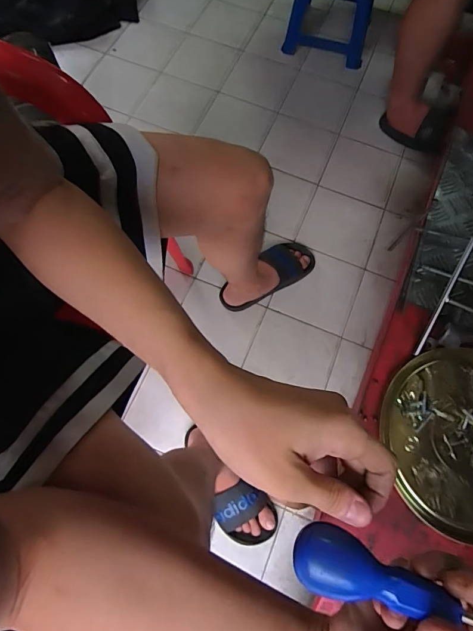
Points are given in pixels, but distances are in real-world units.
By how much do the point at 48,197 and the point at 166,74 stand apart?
1.11 m

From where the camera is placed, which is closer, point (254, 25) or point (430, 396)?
point (430, 396)

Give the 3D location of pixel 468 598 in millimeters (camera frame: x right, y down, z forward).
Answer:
(131, 157, 225)

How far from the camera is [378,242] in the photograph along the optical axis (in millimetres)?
1008

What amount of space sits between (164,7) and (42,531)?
5.326ft

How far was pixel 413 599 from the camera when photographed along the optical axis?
0.736ft

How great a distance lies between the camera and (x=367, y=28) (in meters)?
1.26

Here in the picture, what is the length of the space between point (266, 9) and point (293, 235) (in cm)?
87.0

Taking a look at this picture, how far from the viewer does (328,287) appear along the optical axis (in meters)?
0.98

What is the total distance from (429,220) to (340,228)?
1.303 ft

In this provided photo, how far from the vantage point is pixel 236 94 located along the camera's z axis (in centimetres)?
116.3

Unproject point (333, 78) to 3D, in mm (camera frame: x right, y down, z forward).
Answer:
(320, -785, 1193)

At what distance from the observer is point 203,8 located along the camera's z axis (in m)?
1.30

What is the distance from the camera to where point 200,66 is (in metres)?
1.19

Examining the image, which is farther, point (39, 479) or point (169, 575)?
point (39, 479)

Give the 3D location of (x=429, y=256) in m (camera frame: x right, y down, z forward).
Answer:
(0.334, -0.105, 0.646)

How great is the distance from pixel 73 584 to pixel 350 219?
0.98 meters

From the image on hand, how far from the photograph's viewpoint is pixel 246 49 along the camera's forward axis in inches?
47.72

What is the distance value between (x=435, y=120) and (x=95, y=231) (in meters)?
1.11

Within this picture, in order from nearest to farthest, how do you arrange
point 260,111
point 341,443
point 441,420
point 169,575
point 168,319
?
point 341,443, point 168,319, point 169,575, point 441,420, point 260,111

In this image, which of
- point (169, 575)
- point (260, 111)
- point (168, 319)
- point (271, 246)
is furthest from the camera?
point (260, 111)

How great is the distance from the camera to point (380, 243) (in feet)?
3.30

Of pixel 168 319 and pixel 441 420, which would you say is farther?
pixel 441 420
